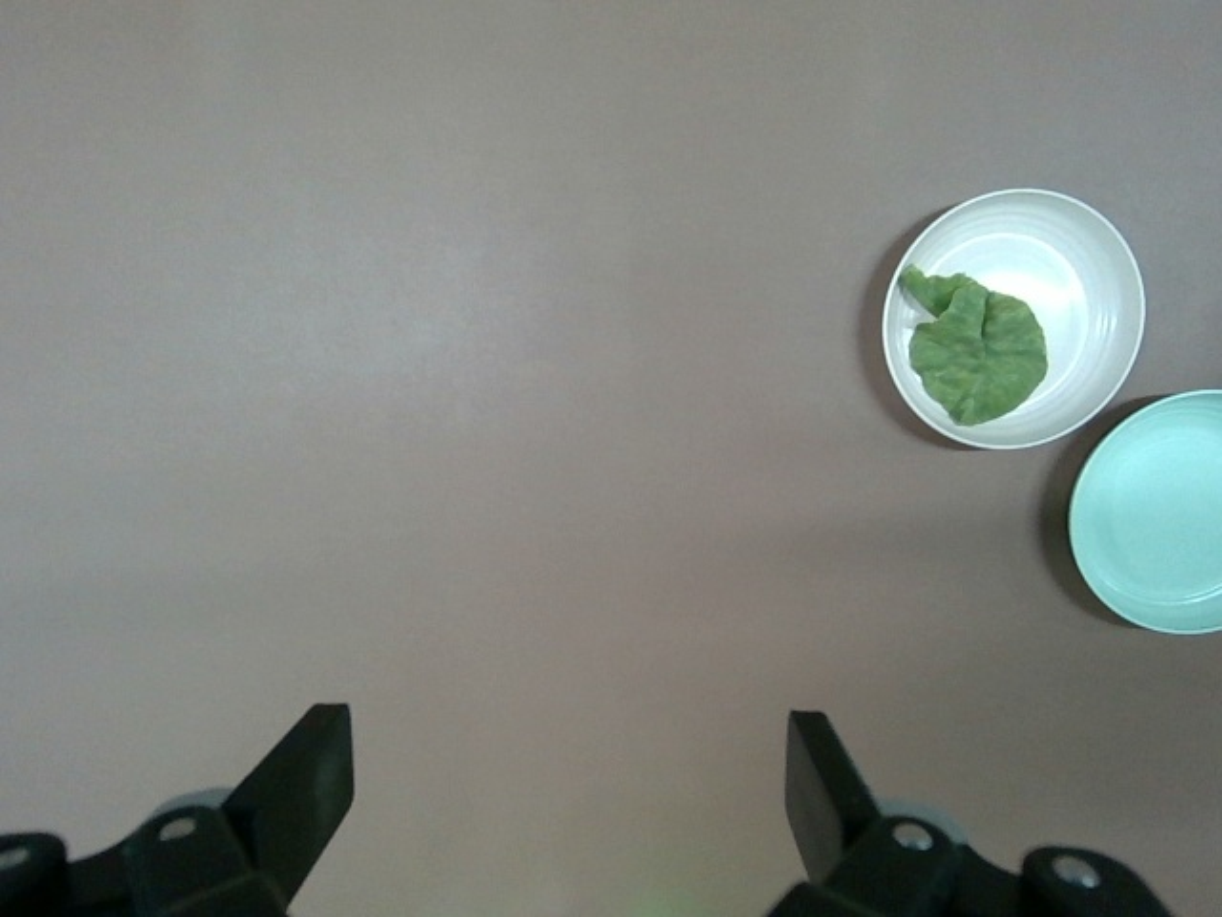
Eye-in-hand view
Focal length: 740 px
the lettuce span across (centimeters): 10.3
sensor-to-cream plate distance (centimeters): 57.0
